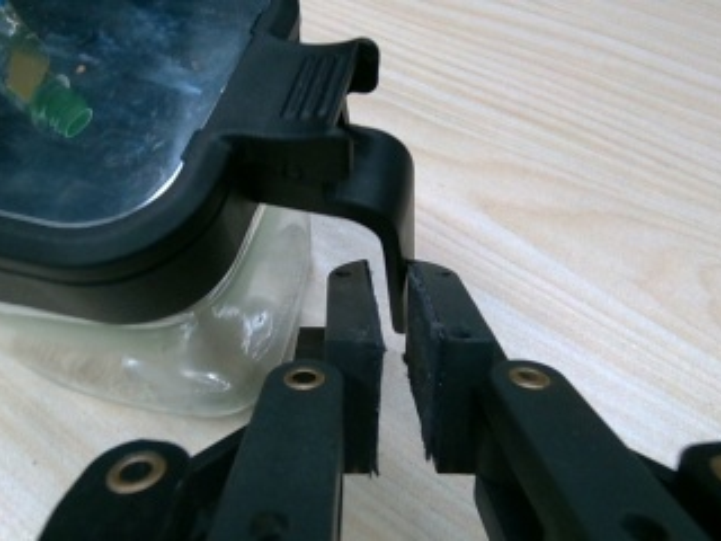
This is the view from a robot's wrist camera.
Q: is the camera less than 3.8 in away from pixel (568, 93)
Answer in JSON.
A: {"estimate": false}
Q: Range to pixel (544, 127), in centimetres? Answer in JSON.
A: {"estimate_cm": 20.0}
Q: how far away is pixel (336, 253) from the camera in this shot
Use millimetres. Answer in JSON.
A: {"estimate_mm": 164}
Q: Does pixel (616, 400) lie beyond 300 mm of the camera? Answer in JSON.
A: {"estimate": false}
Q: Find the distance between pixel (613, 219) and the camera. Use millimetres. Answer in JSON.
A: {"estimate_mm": 176}
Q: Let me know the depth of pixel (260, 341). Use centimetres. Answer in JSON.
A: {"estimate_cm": 13.7}
